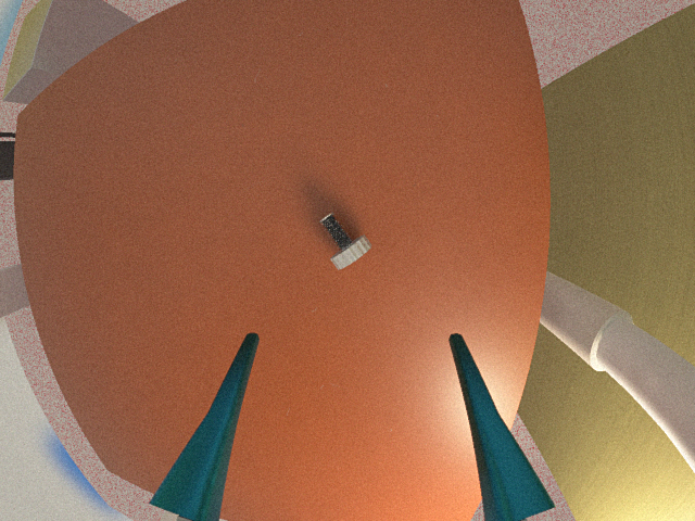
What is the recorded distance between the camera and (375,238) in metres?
0.28

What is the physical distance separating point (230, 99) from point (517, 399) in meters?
0.50

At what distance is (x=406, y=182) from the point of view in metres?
0.27

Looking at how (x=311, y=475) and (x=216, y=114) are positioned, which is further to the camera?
(x=311, y=475)

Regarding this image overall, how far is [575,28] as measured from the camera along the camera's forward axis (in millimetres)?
840

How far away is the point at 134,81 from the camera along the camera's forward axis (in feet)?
0.85

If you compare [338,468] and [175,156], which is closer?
[175,156]

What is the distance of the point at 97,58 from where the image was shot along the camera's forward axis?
0.25 meters

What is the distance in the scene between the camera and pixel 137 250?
1.007 ft

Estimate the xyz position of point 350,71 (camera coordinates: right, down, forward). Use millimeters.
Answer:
(3, -188, 246)

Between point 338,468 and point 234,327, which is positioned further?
point 338,468

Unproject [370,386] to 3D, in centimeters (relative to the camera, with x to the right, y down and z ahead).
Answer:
(2.7, 14.7, 31.5)

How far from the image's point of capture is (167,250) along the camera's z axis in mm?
302

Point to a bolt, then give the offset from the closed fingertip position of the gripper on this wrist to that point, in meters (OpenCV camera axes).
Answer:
[344,243], offset (-0.006, -0.057, 0.106)

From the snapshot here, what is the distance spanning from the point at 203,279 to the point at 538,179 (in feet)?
1.26

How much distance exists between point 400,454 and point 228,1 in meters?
0.63

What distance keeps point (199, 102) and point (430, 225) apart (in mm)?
285

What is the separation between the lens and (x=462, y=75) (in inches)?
9.31
